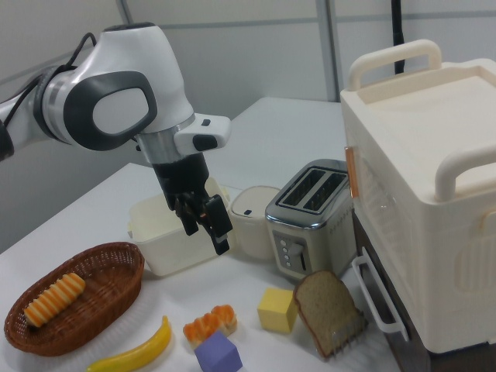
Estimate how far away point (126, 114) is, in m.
0.56
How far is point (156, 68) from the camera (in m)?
0.58
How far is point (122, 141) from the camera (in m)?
0.57
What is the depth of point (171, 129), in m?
0.62
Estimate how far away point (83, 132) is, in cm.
53.9
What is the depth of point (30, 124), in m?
0.61
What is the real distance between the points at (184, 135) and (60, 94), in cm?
16.0
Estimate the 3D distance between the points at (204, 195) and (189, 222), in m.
0.11
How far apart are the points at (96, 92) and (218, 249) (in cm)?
29.6
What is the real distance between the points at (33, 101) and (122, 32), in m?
0.15
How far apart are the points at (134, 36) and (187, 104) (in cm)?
11.4
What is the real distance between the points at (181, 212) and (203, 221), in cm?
7.5
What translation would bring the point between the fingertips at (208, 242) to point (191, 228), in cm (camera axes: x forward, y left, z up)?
2.6, 3.1, 2.0
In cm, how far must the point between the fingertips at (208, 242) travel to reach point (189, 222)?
4.9
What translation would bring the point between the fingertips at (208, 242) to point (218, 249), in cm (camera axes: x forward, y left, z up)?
-4.8, -1.9, -0.6
